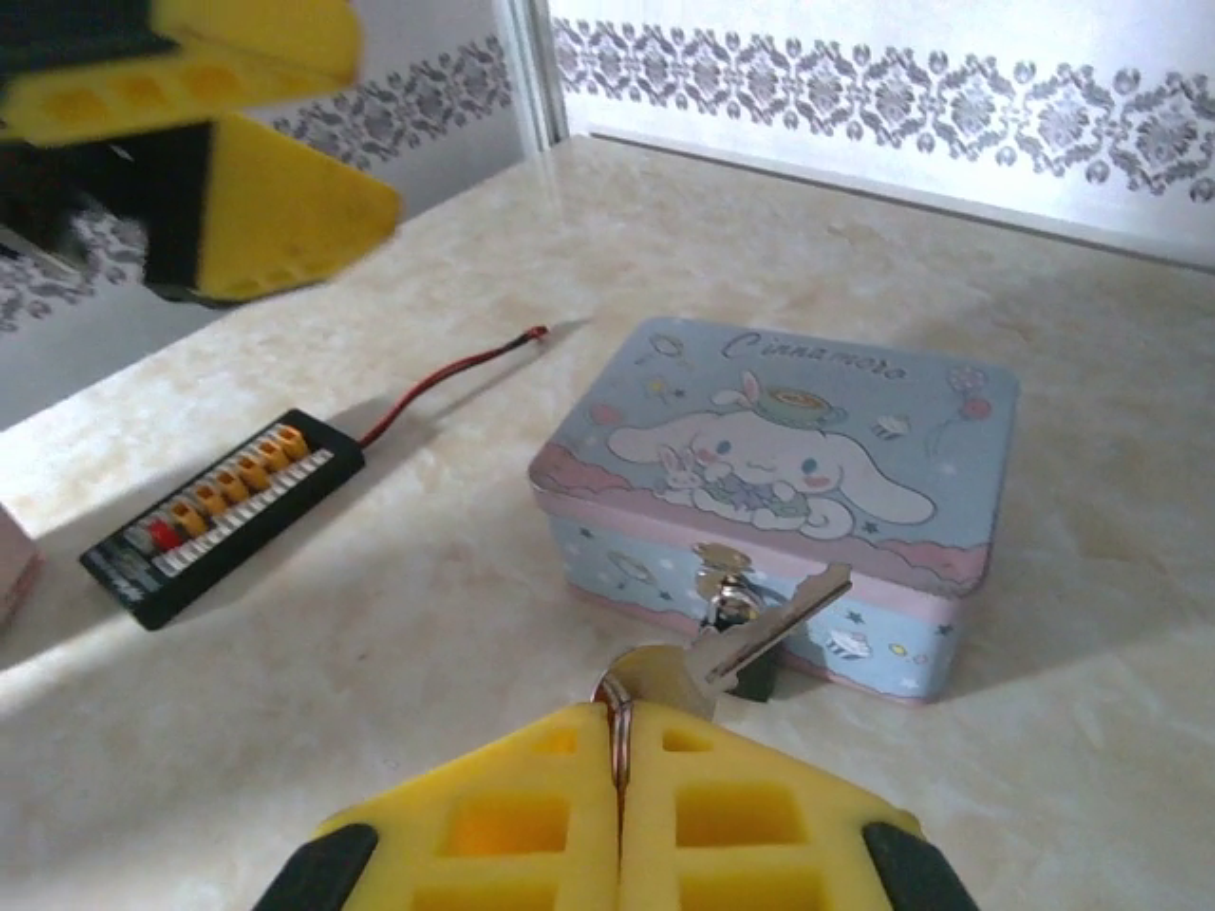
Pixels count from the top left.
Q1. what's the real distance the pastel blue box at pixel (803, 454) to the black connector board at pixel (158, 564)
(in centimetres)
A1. In the real scene, the pastel blue box at pixel (803, 454) and the black connector board at pixel (158, 564) are separated by 33 cm, point to point.

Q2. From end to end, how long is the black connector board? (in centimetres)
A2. The physical length of the black connector board comes to roughly 14 cm.

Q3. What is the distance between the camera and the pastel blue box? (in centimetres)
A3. The pastel blue box appears at a camera distance of 29 cm.

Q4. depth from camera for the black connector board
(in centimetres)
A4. Along the camera's viewing axis, the black connector board is 38 cm out.

